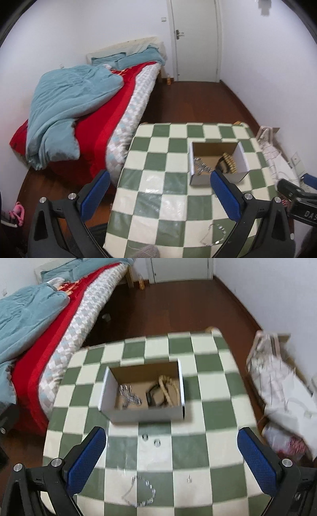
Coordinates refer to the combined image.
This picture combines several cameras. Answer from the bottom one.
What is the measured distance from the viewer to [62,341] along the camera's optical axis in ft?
1.986

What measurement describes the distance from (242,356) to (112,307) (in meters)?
1.510

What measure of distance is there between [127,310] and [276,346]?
145.9 centimetres

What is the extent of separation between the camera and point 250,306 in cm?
113.0

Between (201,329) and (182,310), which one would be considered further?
(182,310)

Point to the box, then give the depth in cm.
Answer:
(144, 414), 32.8 cm

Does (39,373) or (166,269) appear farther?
(166,269)

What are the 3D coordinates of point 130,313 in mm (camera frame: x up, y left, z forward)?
(754, 298, 1522)

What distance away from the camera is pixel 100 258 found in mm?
1352

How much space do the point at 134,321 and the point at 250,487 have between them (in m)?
1.496

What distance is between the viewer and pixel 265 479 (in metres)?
0.060

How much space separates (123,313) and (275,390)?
1533 millimetres

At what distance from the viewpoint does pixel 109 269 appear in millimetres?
1228

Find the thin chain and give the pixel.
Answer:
(140, 492)

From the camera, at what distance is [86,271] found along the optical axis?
132.9 centimetres

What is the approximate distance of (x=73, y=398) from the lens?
0.440m

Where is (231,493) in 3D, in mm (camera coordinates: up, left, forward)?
(-217, -142, 245)

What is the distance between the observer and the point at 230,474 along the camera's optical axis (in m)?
0.270

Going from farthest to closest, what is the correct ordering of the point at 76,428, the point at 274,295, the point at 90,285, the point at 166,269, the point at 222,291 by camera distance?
the point at 166,269 → the point at 222,291 → the point at 90,285 → the point at 274,295 → the point at 76,428
